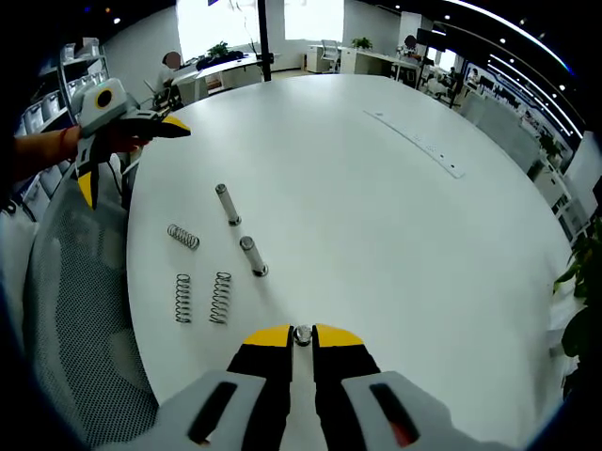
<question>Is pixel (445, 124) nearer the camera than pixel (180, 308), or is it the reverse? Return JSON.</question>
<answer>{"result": "pixel (180, 308)"}</answer>
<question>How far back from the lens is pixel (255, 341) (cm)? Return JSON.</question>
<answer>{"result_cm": 8.7}</answer>
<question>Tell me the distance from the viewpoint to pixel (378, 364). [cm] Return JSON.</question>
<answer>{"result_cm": 14.8}</answer>
